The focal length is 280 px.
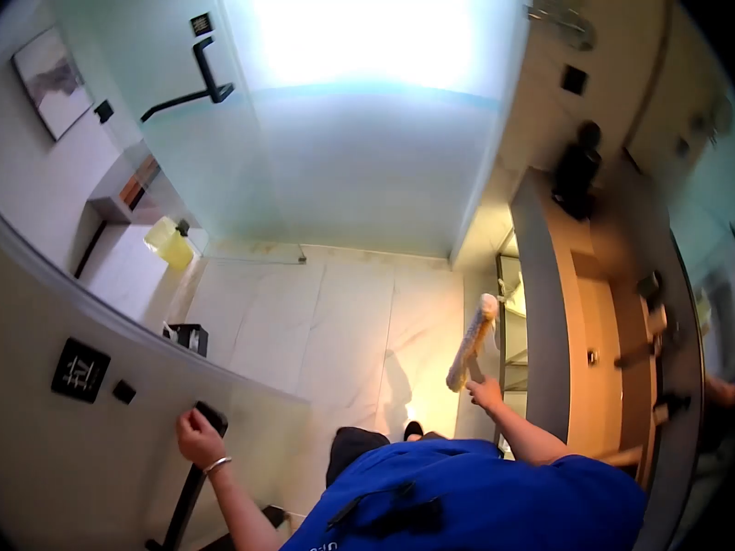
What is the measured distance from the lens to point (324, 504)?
0.245 m

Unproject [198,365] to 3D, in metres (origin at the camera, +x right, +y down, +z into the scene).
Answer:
(-0.292, 0.160, 0.412)

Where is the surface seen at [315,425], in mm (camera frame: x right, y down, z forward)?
(-236, 722, 1202)

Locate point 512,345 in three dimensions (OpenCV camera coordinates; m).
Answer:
(0.606, 0.290, 1.040)

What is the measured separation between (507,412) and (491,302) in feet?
0.751

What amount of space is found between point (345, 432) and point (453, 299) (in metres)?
0.957

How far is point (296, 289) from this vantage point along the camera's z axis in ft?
5.027

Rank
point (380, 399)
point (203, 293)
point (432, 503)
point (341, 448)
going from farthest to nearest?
point (203, 293) → point (380, 399) → point (341, 448) → point (432, 503)

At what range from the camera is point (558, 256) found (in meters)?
0.644

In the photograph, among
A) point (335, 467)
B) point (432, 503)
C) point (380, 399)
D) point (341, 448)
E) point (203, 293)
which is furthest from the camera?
point (203, 293)

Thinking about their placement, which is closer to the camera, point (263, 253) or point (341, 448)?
point (341, 448)

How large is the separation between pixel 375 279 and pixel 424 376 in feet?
1.918

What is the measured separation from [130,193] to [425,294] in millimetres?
2567

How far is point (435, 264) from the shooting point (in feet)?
5.085

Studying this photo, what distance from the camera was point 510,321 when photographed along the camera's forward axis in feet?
3.600

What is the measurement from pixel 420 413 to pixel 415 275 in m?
0.723

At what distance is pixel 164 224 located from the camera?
1.330 m

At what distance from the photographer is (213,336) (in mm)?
1343

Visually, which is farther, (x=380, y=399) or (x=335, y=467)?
(x=380, y=399)

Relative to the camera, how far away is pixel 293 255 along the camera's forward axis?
5.262ft

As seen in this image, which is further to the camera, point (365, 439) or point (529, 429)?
point (365, 439)

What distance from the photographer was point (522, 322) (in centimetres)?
103.0

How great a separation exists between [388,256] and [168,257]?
1.360 m
